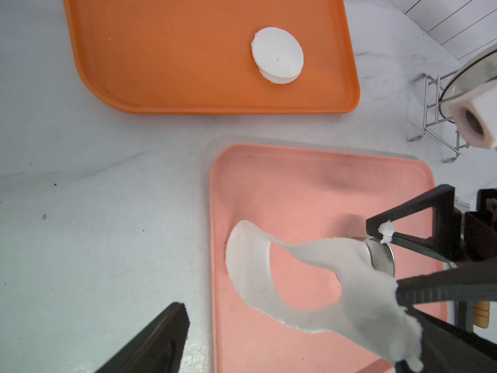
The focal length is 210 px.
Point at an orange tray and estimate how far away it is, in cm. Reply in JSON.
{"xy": [162, 55], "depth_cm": 19.6}
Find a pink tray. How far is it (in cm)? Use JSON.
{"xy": [310, 195], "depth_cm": 26.1}
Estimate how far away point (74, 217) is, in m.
0.16
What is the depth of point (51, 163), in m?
0.16
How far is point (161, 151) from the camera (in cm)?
18.9
